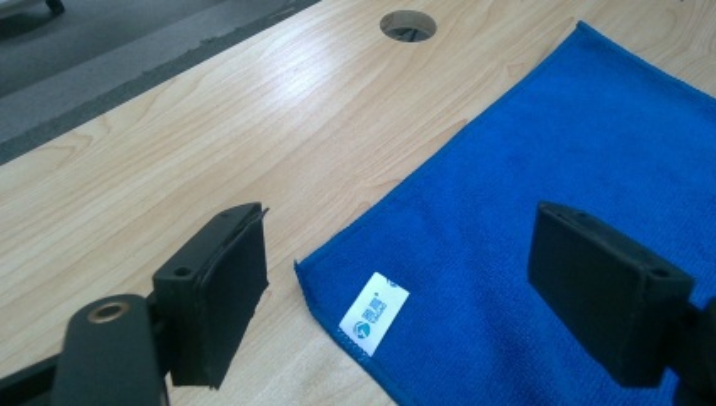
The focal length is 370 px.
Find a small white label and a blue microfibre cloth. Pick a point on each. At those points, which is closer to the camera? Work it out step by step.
Small white label: at (368, 317), depth ≈ 17.7 cm
Blue microfibre cloth: at (593, 141), depth ≈ 24.1 cm
Comparison: 17.7 < 24.1
Closer to the camera: small white label
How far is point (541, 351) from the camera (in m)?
0.167
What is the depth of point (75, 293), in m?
0.185
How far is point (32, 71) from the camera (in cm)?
119.1
